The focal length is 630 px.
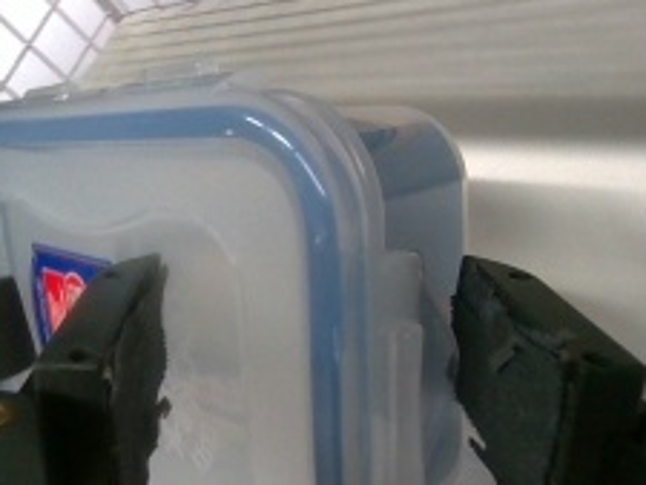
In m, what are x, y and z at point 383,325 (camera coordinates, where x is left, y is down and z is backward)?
(-0.007, 0.010, -0.078)

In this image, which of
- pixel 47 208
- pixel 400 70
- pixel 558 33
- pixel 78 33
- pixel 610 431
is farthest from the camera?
pixel 78 33

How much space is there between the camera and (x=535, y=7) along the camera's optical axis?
20.0 cm

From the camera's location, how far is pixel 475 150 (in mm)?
182

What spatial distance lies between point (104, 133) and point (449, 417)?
72 millimetres

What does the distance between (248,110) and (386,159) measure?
27mm

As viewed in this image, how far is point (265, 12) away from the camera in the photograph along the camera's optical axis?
270 millimetres

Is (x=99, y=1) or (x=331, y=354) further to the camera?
(x=99, y=1)

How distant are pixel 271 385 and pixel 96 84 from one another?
0.272m

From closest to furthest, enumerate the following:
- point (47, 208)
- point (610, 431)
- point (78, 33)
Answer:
1. point (610, 431)
2. point (47, 208)
3. point (78, 33)

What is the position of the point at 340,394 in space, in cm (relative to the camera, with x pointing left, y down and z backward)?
(-0.2, 1.8, -7.5)

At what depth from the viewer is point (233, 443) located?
88 mm

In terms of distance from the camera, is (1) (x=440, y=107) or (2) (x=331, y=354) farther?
(1) (x=440, y=107)

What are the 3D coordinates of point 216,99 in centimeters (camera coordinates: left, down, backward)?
(1.4, -1.8, -8.0)

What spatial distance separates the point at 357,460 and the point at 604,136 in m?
0.122

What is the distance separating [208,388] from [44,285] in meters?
0.061

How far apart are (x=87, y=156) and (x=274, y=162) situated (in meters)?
0.043

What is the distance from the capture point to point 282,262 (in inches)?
3.00

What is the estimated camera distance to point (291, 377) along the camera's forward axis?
7.9 cm

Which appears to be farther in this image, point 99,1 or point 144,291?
point 99,1

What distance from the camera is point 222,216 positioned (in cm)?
8.2

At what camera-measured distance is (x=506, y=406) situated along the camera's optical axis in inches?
3.31

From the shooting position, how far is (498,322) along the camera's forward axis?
8.7 centimetres
